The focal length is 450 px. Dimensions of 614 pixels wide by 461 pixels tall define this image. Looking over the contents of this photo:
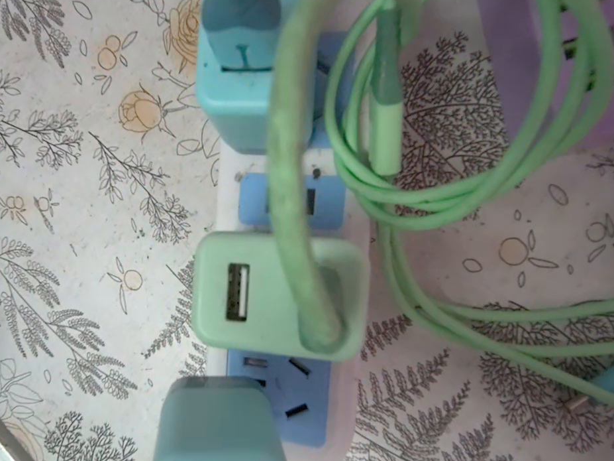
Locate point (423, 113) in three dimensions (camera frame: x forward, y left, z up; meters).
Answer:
(0.175, -0.040, 0.039)

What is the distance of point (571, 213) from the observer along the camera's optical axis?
0.570ft

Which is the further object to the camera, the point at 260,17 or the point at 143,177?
the point at 143,177

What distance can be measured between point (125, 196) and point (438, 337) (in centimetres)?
13.3

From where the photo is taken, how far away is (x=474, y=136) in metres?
0.174

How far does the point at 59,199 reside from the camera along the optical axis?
0.586ft

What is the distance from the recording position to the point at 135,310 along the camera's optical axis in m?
0.177

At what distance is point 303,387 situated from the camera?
13.0cm

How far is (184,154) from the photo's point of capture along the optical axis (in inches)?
6.98

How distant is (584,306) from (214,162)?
139 mm

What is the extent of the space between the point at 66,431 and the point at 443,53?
0.208 m

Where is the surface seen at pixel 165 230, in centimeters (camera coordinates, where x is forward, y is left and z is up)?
(17.7, 5.9, 0.0)

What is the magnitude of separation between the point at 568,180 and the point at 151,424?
0.584ft

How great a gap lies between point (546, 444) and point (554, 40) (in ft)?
0.423

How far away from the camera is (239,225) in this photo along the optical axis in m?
0.147

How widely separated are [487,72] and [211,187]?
0.106 meters

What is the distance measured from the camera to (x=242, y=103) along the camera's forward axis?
0.335 feet

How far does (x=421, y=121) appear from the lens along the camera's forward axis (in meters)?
0.175

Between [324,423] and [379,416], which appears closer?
[324,423]

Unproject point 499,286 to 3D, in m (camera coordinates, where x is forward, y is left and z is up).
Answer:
(0.174, -0.066, -0.019)

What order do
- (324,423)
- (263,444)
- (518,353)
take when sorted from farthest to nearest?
(518,353) → (324,423) → (263,444)

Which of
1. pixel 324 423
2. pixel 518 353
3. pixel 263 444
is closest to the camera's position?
pixel 263 444

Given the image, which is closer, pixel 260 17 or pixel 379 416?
pixel 260 17
